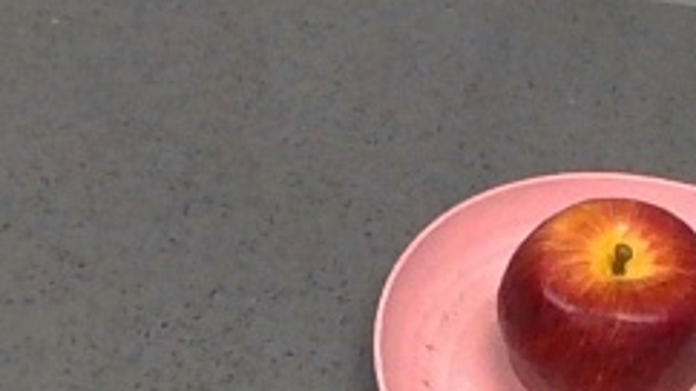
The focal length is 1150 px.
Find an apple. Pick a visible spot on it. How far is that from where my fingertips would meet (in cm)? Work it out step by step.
Where the fingertips would meet: pixel (393, 283), depth ≈ 10.2 cm
Apple: pixel (608, 300), depth ≈ 40.0 cm
Forward = object depth − fingertip depth = 40.0 − 10.2 = 29.8 cm
Right of the fingertips ≈ 10.5 cm
Down from the fingertips ≈ 6.0 cm
Total distance = √(forward² + right² + down²) = √(29.8² + 10.5² + 6.0²) = 32.2 cm
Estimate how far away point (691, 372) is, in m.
0.404
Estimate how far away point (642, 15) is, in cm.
71.1
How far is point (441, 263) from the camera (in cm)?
48.6
